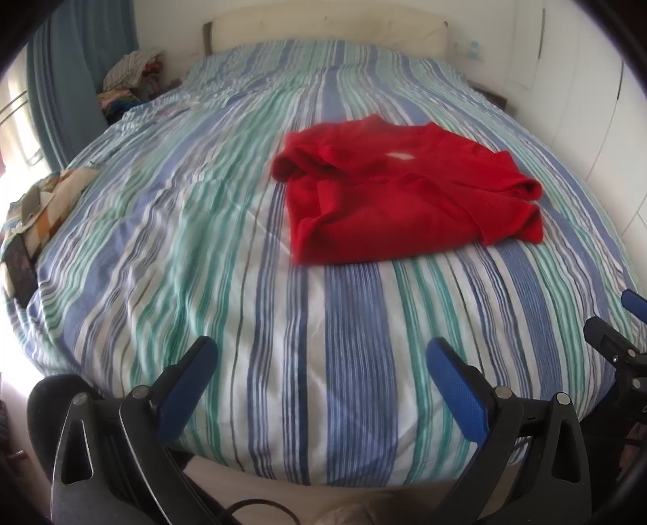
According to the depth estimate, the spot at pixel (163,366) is 168 millimetres from the camera.
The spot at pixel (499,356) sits 172 millimetres from the camera.
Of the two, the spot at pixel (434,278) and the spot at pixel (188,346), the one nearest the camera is the spot at pixel (188,346).
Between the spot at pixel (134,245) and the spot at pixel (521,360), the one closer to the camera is the spot at pixel (521,360).
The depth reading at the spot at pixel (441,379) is 91 millimetres.
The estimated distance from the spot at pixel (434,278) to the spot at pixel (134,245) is 353 millimetres.
